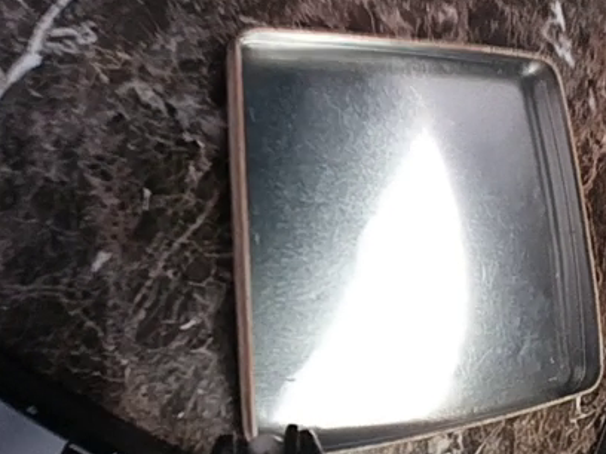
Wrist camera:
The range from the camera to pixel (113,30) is 0.193 meters.
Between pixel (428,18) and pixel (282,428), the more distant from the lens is pixel (428,18).
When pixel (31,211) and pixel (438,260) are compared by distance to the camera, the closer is pixel (31,211).
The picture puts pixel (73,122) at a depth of 0.184 meters.
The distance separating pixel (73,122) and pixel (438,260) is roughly 0.160 meters.
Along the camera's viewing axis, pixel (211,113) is 0.199 meters out.
